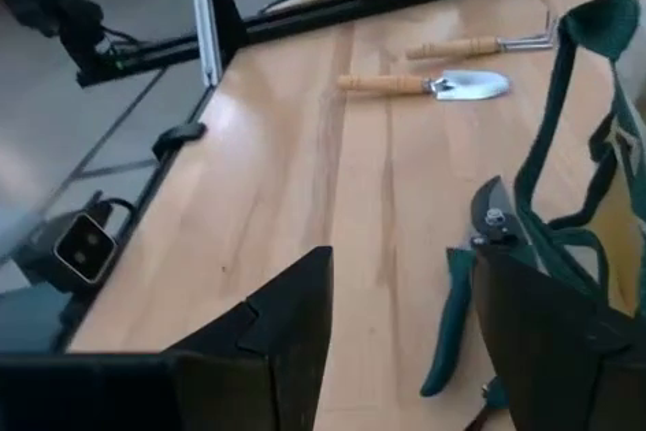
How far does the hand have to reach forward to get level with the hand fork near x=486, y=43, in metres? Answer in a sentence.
For the fingertips to be even with the hand fork near x=486, y=43, the arm must advance 0.385 metres.
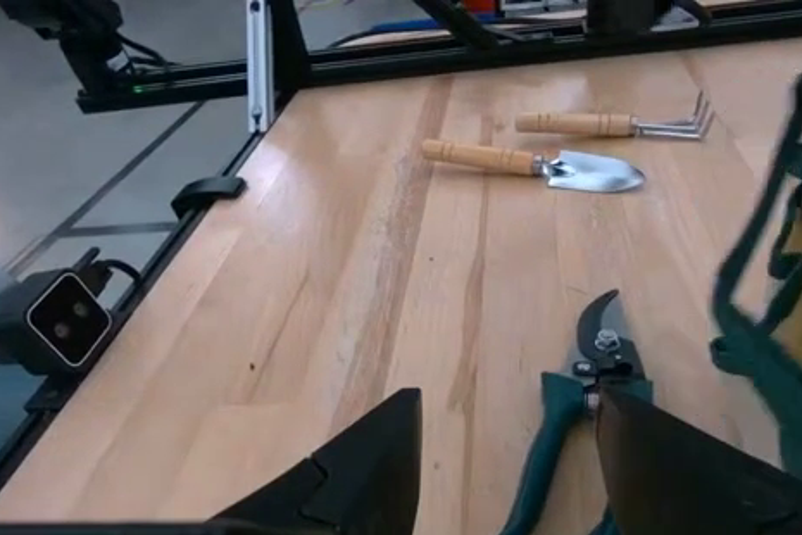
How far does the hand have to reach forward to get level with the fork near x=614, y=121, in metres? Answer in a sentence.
For the fingertips to be even with the fork near x=614, y=121, the arm must advance 0.383 metres.
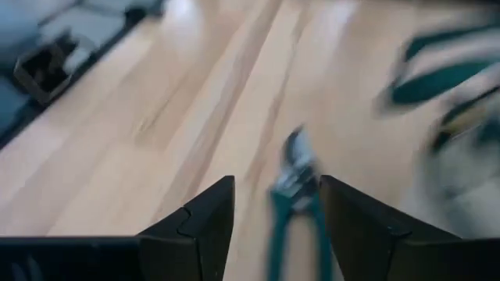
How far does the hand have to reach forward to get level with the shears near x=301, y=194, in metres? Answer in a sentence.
For the fingertips to be even with the shears near x=301, y=194, the arm must advance 0.087 metres.
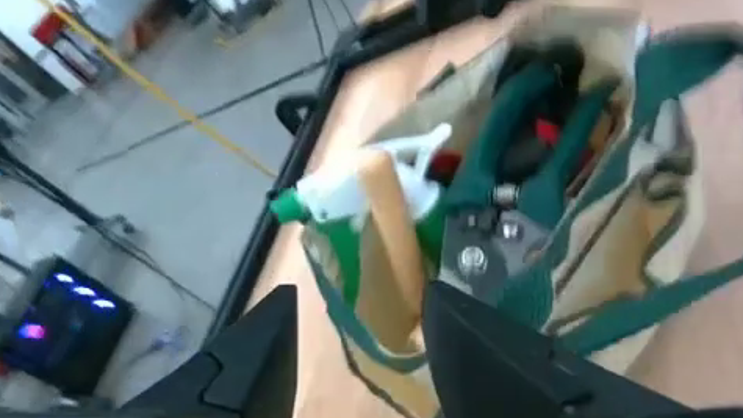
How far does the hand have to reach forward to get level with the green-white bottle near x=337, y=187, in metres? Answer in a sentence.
For the fingertips to be even with the green-white bottle near x=337, y=187, the arm must advance 0.146 metres.
